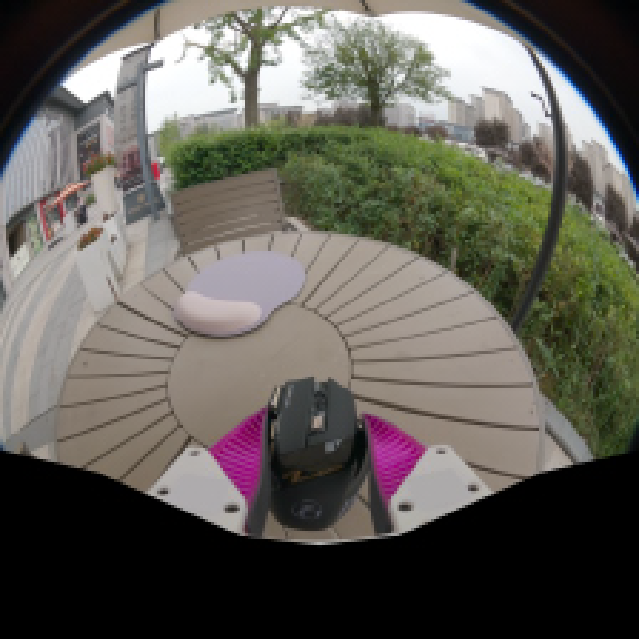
### What is the depth separation between the surface at (186, 440) and the surface at (477, 360), the farther of the two? A rough figure will do.
0.07 m

### Which has more distance from the camera: the surface at (226, 469) or the surface at (300, 138)?
the surface at (300, 138)

### The surface at (406, 409) from the surface at (226, 469), distance? A rough figure will do.
0.22 m

### Which object, the surface at (189, 141) or the surface at (406, 409), has more distance to the camera?
the surface at (189, 141)

### What's the camera's distance to the surface at (209, 315)? A rough figure will do.
0.35 m

### The surface at (186, 440) from the surface at (477, 360), distance? A rough figure will do.
0.39 m

